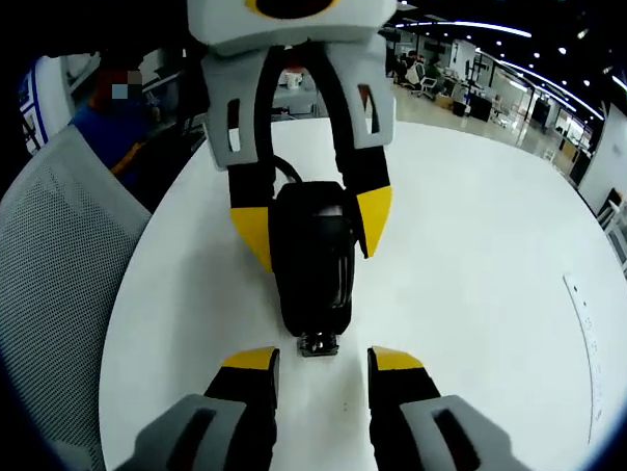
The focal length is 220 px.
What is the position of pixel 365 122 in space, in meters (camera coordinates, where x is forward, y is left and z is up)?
(0.102, -0.027, 0.059)

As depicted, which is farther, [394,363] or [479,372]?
[479,372]

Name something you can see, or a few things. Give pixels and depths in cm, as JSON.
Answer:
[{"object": "end hook", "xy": [318, 344], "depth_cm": 12.9}]

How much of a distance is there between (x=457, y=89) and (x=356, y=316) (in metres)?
4.836

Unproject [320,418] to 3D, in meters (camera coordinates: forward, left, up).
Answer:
(0.105, -0.004, -0.116)

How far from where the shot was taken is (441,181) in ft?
0.887

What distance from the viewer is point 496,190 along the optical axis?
265 mm

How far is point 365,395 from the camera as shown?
114 millimetres

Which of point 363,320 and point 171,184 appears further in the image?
point 171,184

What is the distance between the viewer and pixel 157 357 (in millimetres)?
127

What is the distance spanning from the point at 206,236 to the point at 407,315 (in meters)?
0.206

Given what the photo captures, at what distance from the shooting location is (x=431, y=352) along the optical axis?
129mm

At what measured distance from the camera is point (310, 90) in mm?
835

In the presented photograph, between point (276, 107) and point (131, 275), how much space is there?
0.865m

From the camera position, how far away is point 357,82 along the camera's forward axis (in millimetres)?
89

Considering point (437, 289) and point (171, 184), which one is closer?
point (437, 289)

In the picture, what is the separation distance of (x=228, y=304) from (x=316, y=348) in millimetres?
80

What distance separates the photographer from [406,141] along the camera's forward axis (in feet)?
1.167
